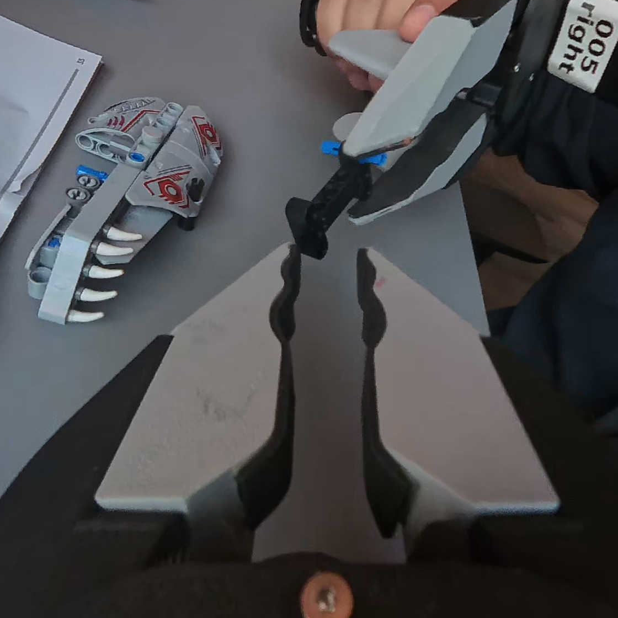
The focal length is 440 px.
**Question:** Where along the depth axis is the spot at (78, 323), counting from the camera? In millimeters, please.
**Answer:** 155 mm.

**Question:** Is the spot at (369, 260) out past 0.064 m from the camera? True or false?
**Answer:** True.

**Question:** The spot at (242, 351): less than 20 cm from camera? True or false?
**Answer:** True.

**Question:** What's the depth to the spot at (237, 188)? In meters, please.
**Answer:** 0.221 m.

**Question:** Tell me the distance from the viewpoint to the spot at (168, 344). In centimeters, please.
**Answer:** 9.4 cm.

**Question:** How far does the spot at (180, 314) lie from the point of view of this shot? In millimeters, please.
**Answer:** 175 mm.

